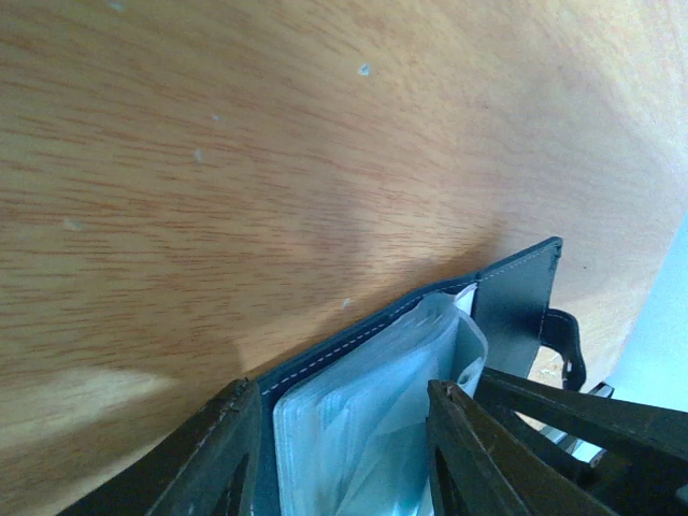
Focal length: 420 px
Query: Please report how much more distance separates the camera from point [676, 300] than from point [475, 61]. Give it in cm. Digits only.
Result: 45.8
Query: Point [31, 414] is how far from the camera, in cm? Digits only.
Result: 7.1
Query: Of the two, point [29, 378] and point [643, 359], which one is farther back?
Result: point [643, 359]
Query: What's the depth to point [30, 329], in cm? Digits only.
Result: 6.7
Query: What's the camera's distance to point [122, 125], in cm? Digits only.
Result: 6.6
